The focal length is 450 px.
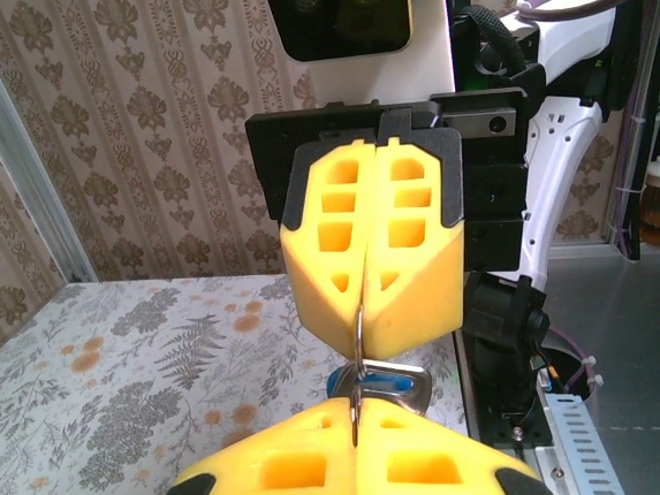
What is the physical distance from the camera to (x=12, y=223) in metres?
0.807

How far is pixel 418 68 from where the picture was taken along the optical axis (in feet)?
0.499

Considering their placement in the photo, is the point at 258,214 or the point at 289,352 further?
the point at 258,214

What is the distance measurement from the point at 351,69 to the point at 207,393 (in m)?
0.518

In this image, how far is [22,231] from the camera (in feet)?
2.715

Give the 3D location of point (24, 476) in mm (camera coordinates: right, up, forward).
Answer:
(-343, -257, 507)

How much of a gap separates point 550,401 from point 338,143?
18.74 inches

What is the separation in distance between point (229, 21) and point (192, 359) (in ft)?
1.614

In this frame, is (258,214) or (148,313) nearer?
(148,313)

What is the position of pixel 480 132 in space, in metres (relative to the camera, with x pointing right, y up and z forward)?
(0.053, 0.040, 0.157)

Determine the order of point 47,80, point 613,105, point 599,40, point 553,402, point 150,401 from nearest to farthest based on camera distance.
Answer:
point 599,40, point 613,105, point 553,402, point 150,401, point 47,80

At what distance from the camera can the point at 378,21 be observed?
13.9cm

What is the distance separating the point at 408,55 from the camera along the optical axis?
0.149 metres

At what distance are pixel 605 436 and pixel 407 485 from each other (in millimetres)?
501

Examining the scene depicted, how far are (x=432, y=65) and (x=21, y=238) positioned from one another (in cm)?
89.8

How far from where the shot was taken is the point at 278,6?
0.140 m

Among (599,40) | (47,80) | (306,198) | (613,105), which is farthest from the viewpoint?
(47,80)

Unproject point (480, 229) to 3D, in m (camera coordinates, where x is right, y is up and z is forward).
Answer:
(0.057, 0.007, 0.168)

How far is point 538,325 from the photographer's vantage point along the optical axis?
43.9cm

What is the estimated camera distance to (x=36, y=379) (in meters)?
0.647

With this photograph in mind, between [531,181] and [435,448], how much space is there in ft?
1.417

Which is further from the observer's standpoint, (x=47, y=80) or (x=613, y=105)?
(x=47, y=80)

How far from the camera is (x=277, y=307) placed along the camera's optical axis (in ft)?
2.355
